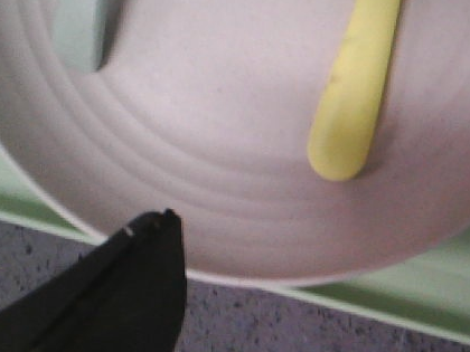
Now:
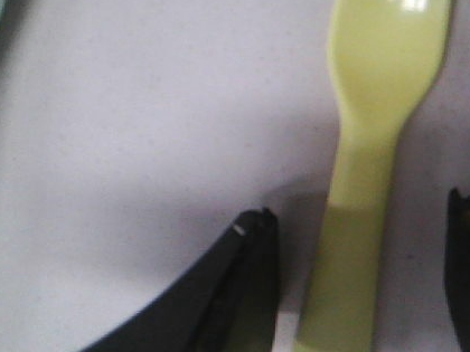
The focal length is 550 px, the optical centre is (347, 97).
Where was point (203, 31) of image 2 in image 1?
out of view
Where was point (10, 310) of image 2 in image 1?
[156, 10]
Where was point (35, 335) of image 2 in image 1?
[170, 29]
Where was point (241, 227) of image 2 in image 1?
on the gripper
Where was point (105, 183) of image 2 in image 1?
out of view
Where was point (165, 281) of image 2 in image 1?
[261, 0]
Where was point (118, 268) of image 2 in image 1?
out of view
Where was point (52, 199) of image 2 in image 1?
out of view
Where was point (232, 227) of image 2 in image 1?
on the gripper
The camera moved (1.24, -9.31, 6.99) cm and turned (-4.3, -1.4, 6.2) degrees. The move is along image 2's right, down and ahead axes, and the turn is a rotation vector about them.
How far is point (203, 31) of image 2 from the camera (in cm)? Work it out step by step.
Same point in image 1: out of view, so can't triangulate
Depth by eye: about 13.0 cm
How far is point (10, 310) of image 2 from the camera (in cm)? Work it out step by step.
Same point in image 1: (156, 10)
Lens distortion: small
Corrected for the turn = (156, 10) rotated by (4.3, 1.4, -6.2) degrees = (158, -11)
Parallax in y = -11 - 310 = -321 px
Pixels from centre = -11 - 97 = -108 px
Depth = (focal length * move down - pixels from centre * move ahead) / parallax = (550 * (-9.31) - (-108) * 6.99) / (-321) = (-5120.5 - (-754.92)) / (-321) = -4365.58 / (-321) = 13.6 cm
